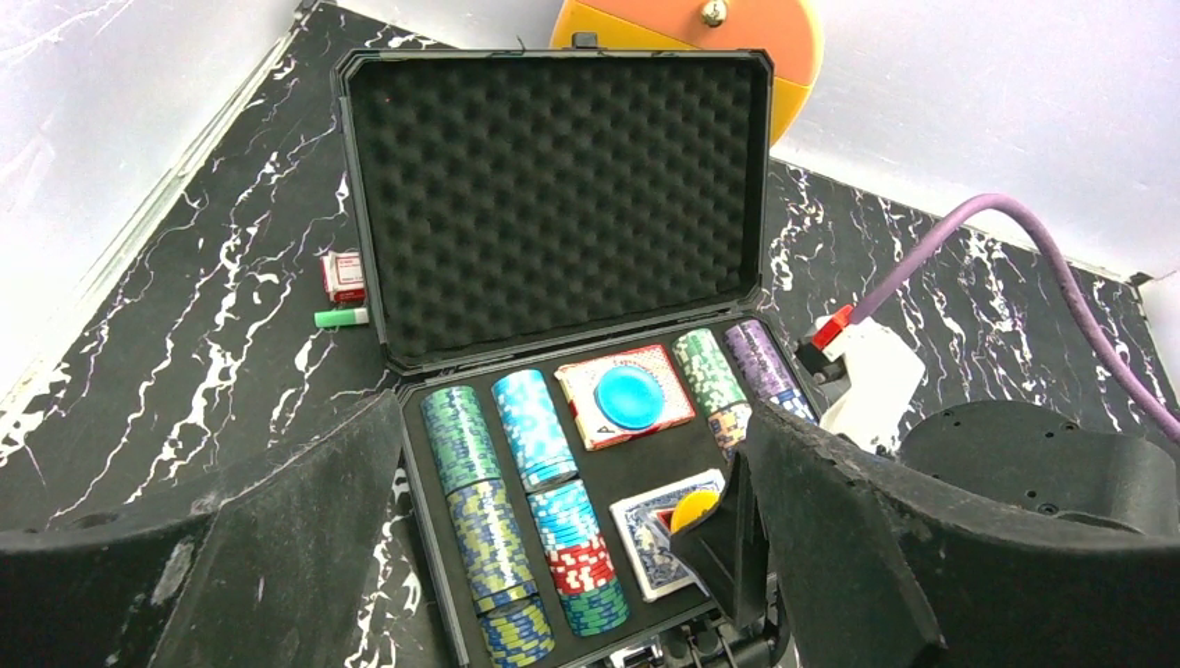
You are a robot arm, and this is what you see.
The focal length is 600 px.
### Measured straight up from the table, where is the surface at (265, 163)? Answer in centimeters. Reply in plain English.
Its height is 0 cm.

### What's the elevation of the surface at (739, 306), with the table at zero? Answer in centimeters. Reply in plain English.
Its height is 5 cm.

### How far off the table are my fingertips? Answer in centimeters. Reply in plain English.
The tips are 31 cm up.

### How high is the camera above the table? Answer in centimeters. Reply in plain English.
It's 45 cm up.

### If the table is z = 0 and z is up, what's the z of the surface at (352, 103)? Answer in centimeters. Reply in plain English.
It's 17 cm up.

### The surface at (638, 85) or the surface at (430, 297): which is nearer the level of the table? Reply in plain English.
The surface at (430, 297) is lower.

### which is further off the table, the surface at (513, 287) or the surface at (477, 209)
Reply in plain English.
It's the surface at (477, 209).

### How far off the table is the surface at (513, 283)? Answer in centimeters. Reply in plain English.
It's 7 cm up.

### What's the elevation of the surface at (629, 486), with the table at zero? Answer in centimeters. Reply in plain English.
Its height is 5 cm.

